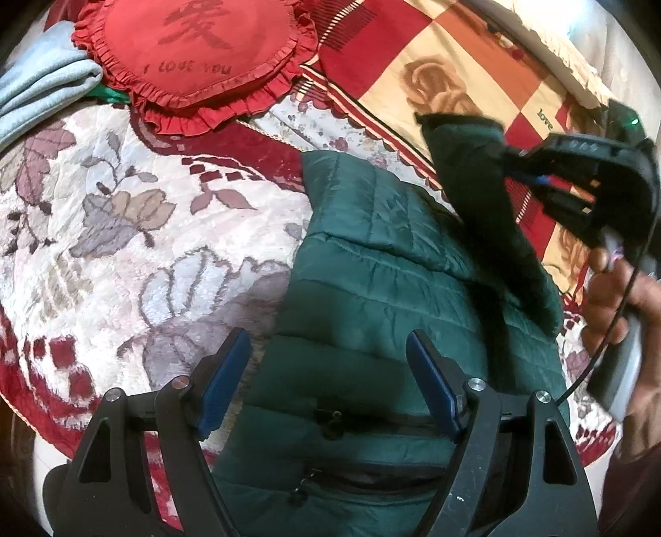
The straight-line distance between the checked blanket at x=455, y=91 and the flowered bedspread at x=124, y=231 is 560mm.
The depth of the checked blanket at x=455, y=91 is 350mm.
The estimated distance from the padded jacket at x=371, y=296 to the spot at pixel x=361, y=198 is 108mm.
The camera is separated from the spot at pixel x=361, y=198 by 252mm.
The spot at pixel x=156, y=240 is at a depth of 199mm.
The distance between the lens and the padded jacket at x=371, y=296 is 198mm.
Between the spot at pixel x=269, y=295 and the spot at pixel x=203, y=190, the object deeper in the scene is the spot at pixel x=203, y=190.
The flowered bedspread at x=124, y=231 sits 191mm from the camera.
